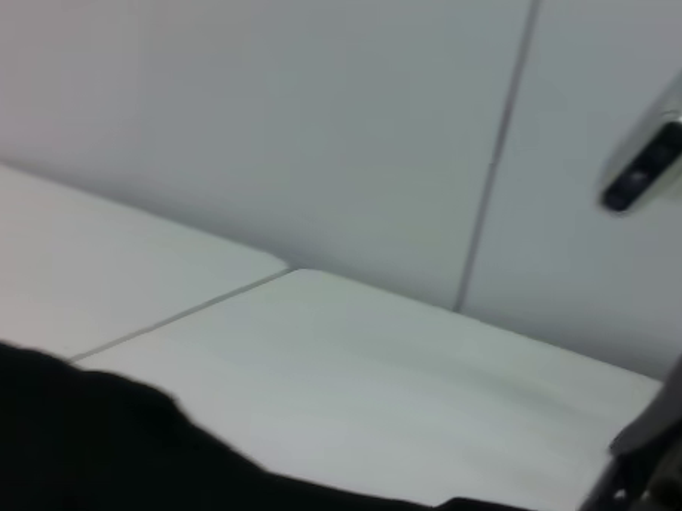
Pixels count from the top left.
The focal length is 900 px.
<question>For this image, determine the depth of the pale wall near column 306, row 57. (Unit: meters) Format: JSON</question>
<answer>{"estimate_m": 0.887}</answer>
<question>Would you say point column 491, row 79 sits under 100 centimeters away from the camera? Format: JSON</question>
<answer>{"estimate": true}</answer>
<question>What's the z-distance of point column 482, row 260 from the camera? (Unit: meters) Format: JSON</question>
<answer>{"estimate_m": 0.873}</answer>
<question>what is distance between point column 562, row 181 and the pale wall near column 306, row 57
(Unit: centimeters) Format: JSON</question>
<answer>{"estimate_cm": 27.4}</answer>
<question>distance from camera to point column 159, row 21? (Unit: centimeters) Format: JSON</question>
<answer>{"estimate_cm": 92.8}</answer>
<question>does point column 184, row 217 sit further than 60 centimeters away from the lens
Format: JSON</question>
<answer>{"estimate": true}</answer>
